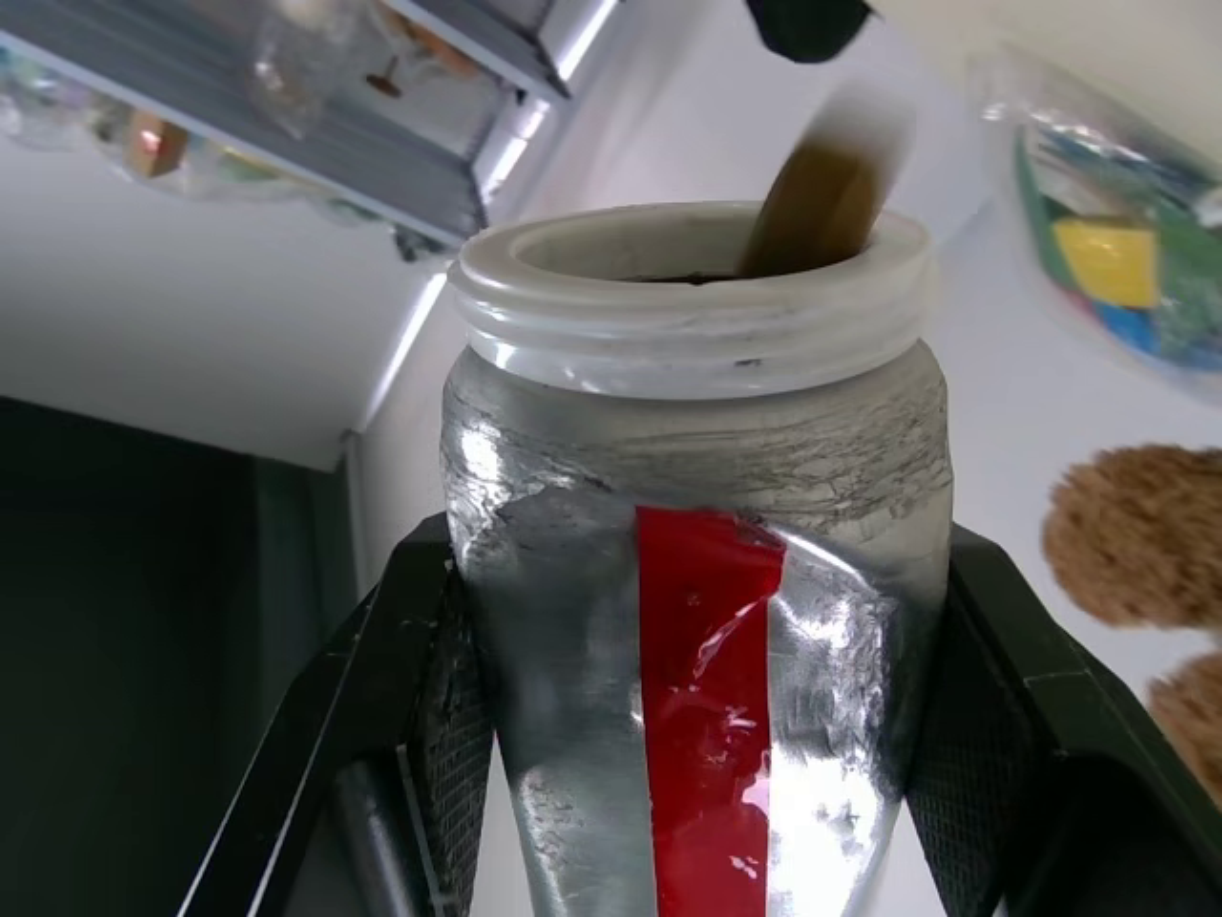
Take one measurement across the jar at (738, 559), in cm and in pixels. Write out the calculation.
Actual size ≈ 4.5 cm
Opposite edges: (457, 559), (948, 559)
Apparent size = 948 - 457 = 491 px
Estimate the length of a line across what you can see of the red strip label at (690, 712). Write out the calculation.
Actual size ≈ 1.1 cm
Opposite edges: (644, 712), (768, 712)
Apparent size = 768 - 644 = 124 px
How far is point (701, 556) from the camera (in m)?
0.060
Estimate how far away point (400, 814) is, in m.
0.062
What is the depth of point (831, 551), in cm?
6.1
